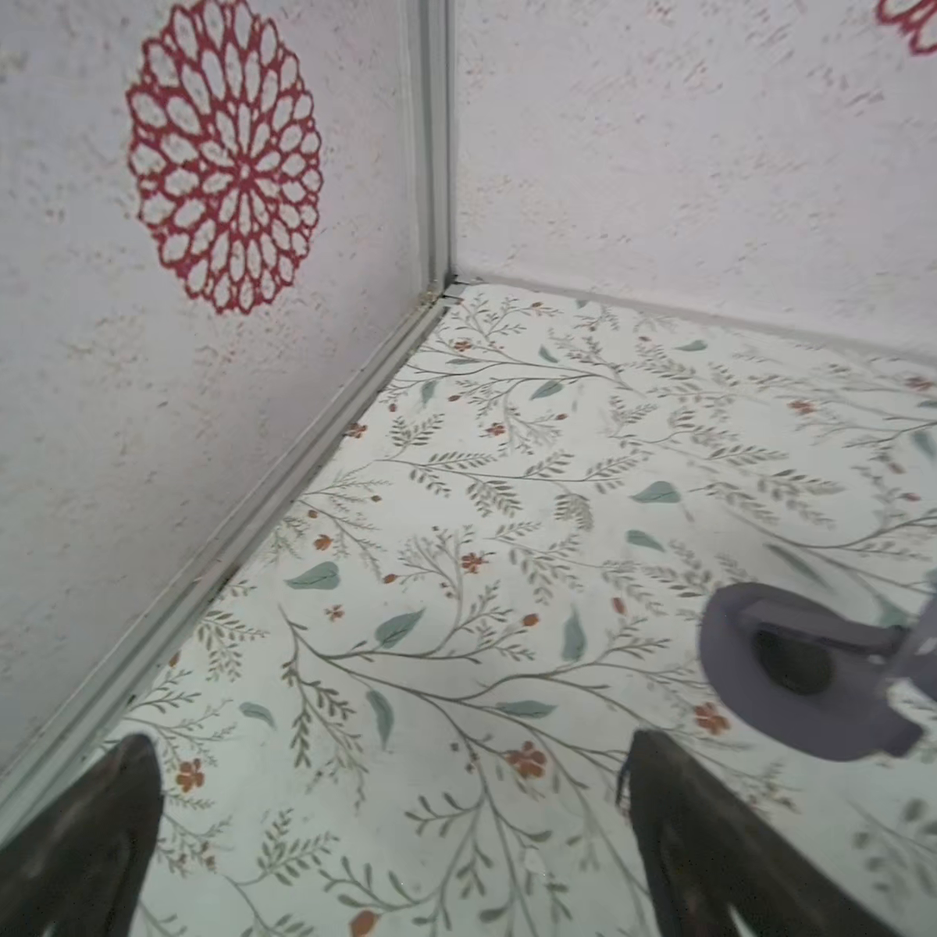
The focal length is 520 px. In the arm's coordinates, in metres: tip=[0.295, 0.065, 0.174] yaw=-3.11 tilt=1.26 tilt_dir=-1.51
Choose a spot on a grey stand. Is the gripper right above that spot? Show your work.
Grey stand: pixel (807, 672)
Where the gripper would land: (430, 911)
Offset right in the image ≈ 0.190 m
Offset up in the image ≈ 0.083 m
Image right, in the arm's axes = (cos(yaw), sin(yaw)) = (cos(-3.11), sin(-3.11)) = (-1.000, -0.032)
Image up, in the arm's axes = (-sin(yaw), cos(yaw)) = (0.032, -1.000)
Move = offset right × image right + offset up × image up = 0.190 × (-1.000, -0.032) + 0.083 × (0.032, -1.000) = (-0.187, -0.089) m
Target = tip + move = (0.295, 0.065) + (-0.187, -0.089) = (0.108, -0.024) m
Distance to move = √((-0.187)² + (-0.089)²) = 0.207 m
Lined up (within 0.02 m)? 0.207 ≥ 0.02, so no
